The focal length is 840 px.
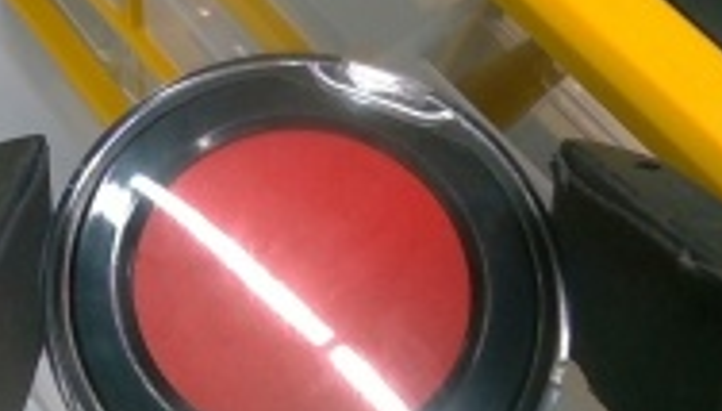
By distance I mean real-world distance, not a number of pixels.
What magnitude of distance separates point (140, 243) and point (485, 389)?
3.8 centimetres

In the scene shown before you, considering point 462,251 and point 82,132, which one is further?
point 82,132

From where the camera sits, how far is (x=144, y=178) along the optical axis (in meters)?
0.085

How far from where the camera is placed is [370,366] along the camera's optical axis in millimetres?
86

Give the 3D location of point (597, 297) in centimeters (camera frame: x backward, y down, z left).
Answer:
(-9.4, 0.9, -2.4)

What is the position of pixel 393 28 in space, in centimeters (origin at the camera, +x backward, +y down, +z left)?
(-18.6, -3.9, -0.7)

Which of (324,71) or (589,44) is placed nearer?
(324,71)

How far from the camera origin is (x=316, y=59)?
0.091 metres

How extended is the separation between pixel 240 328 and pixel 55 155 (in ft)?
1.207

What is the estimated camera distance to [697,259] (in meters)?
0.079

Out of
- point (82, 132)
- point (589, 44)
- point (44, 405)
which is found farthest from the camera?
point (82, 132)

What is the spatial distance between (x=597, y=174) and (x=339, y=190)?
28 millimetres

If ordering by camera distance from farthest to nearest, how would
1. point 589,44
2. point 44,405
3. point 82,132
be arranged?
point 82,132
point 44,405
point 589,44

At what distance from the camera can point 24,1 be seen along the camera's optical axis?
0.422 metres

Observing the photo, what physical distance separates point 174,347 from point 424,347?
2.5 cm

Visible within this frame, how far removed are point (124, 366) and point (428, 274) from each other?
32mm

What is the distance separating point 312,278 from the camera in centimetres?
8.6

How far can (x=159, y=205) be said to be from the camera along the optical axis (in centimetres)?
8.5

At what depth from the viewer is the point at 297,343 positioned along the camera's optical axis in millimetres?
85

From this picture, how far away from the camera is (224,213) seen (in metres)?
0.086

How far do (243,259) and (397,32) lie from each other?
111mm

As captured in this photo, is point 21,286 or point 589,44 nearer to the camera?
point 21,286

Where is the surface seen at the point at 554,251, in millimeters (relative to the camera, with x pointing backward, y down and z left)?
(-91, 5, -19)
